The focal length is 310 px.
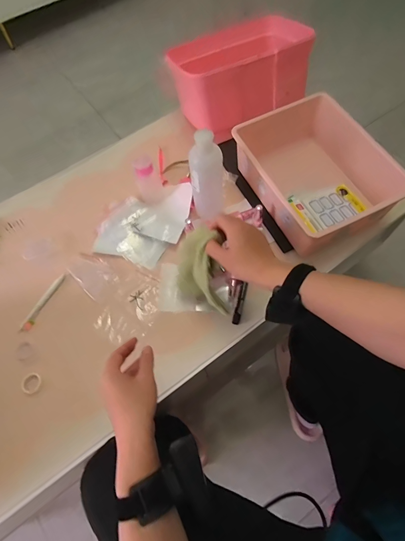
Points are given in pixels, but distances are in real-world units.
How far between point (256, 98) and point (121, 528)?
811 mm

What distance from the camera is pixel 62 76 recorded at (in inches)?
62.60

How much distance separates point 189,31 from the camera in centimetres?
209.5

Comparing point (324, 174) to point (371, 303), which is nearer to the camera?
point (371, 303)

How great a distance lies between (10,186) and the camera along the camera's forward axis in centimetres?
139.3

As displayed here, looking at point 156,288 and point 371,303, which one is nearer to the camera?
point 371,303

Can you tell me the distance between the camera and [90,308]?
622mm

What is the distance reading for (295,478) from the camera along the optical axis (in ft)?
2.139

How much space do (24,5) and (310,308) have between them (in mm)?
2118

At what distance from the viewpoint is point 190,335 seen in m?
0.586

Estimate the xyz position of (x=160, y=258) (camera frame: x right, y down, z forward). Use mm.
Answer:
(-91, -25, 668)

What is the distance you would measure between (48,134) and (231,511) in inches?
63.62

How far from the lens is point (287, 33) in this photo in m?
0.761

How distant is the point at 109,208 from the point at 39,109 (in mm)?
1176

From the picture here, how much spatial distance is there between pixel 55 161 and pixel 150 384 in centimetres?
134.4

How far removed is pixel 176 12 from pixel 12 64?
1.086m

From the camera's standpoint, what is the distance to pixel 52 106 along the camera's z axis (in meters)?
1.518

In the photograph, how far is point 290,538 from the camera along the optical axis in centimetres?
41.2

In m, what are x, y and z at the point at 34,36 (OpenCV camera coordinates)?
(-0.922, -1.281, 1.705)

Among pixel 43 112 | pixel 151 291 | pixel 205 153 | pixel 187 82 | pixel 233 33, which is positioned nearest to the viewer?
pixel 205 153

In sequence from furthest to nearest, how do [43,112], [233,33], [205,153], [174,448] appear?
[43,112]
[233,33]
[205,153]
[174,448]

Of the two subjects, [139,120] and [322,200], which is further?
[139,120]

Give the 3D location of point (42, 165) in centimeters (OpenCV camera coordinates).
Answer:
(-72.0, -47.2, 139.8)
